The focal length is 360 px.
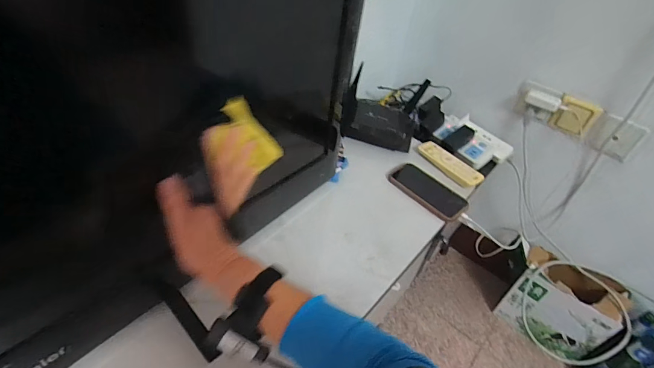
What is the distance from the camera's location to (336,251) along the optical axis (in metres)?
0.620

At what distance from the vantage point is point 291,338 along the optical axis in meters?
0.368

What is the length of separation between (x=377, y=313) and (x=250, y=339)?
0.691m

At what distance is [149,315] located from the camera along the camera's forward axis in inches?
18.64

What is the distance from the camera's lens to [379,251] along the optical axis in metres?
0.624

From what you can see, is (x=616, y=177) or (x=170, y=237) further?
(x=616, y=177)

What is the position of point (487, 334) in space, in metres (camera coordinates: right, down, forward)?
(0.455, 0.428, 1.021)

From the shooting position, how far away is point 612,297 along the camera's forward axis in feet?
2.805

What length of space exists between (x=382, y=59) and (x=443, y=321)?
2.594 ft

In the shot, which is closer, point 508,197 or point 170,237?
point 170,237

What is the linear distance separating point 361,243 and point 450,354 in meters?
0.563

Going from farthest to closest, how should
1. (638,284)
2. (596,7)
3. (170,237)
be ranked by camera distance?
1. (638,284)
2. (596,7)
3. (170,237)

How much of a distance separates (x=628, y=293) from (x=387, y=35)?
924mm

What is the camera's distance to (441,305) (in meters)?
1.081

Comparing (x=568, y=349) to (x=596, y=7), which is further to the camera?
(x=568, y=349)

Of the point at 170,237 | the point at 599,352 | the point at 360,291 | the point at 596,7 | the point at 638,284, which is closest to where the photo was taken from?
the point at 170,237

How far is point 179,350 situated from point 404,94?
0.797 meters

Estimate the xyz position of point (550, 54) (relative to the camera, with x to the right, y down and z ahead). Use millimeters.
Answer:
(552, -319, 887)

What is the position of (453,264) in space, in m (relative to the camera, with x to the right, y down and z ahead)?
(0.412, 0.263, 1.172)

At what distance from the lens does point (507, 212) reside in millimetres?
932

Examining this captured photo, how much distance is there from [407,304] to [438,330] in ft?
0.352

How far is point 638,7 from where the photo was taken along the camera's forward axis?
2.299 ft

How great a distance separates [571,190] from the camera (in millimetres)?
882
